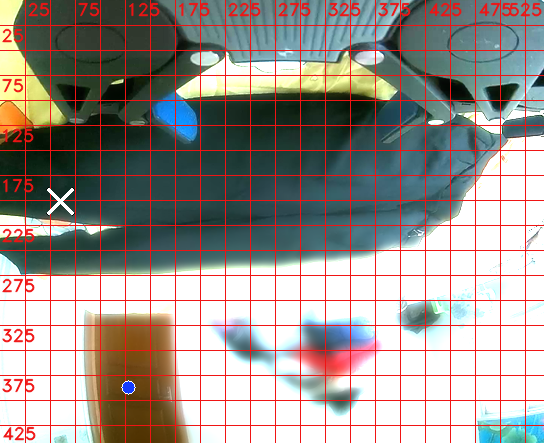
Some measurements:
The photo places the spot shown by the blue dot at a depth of 190.7 centimetres.
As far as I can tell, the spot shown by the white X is 28.3 centimetres from the camera.
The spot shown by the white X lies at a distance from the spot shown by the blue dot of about 240.9 centimetres.
